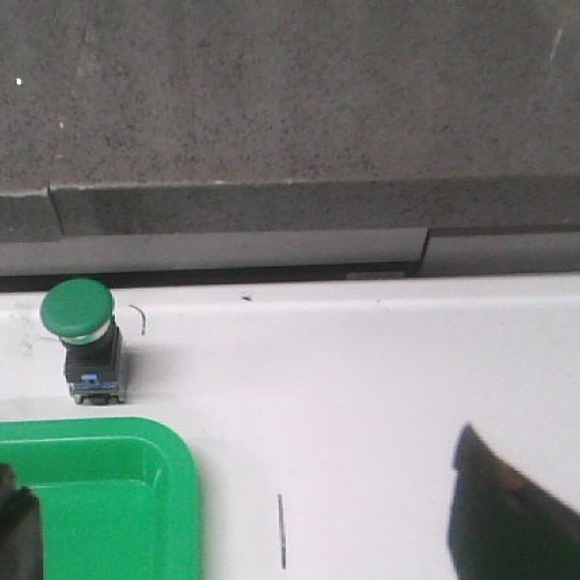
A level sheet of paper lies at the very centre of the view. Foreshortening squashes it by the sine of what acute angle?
49 degrees
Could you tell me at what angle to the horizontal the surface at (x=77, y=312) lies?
6 degrees
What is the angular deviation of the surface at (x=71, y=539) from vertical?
89 degrees
